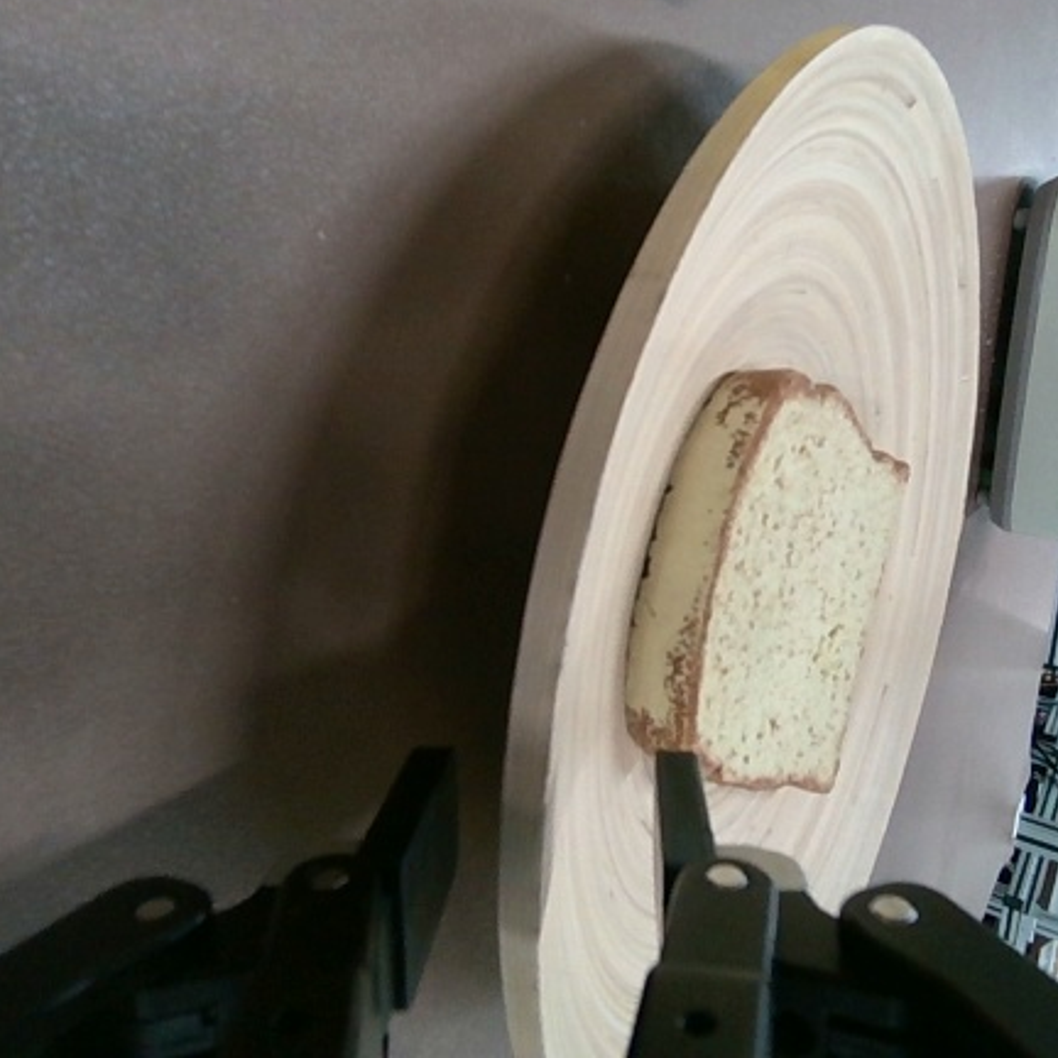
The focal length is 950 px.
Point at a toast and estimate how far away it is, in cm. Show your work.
Location: (787, 596)
Edges: (712, 780), (810, 380)
Size in pixels = sqrt((810 - 712)^2 + (780 - 380)^2) = 412 px
True size: about 10.2 cm
Distance = focal length * true size / size in pixels = 950 * 10.2 / 412 = 23.5 cm
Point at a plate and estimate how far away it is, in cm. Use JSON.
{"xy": [802, 251], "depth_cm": 25.1}
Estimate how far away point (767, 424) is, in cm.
22.2
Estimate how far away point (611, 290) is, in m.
0.221
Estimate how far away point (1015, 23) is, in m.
0.530
